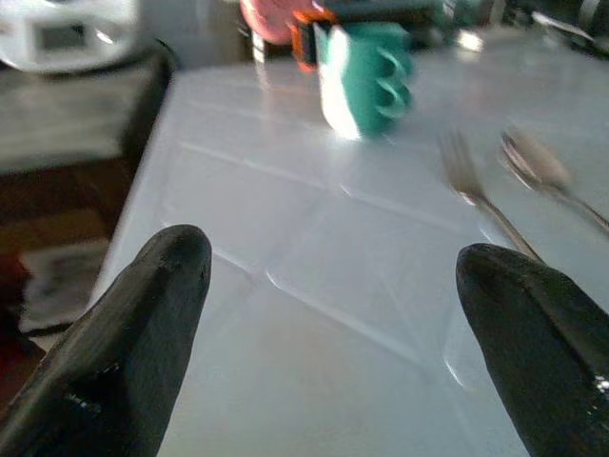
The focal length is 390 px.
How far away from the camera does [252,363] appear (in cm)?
18.1

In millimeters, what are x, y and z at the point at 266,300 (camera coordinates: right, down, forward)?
(-23, 41, 215)

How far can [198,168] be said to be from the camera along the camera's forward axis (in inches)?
14.52

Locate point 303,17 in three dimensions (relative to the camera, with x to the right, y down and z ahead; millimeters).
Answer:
(-8, -343, 630)

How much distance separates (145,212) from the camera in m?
0.307

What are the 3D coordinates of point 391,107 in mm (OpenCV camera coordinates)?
(77, -111, 357)

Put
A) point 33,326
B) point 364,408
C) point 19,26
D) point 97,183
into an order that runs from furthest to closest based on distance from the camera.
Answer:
1. point 33,326
2. point 19,26
3. point 97,183
4. point 364,408

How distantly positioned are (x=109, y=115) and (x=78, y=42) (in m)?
0.322

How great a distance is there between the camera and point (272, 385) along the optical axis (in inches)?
6.72

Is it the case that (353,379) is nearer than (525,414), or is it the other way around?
(525,414)

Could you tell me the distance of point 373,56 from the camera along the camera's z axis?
1.096 ft

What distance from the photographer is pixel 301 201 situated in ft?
0.991

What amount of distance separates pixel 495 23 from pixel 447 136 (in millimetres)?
564

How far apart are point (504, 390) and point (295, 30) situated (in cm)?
68.6

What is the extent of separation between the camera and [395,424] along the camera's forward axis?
153 mm

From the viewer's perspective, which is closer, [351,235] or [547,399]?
[547,399]

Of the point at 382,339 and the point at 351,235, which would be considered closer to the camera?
the point at 382,339

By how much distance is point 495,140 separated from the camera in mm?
367

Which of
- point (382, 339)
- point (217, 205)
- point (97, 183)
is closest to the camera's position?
point (382, 339)

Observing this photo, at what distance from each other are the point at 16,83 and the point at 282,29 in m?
0.526

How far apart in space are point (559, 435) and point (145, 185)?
0.351 meters

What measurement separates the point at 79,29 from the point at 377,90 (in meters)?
0.667

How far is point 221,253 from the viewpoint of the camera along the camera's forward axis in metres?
0.253
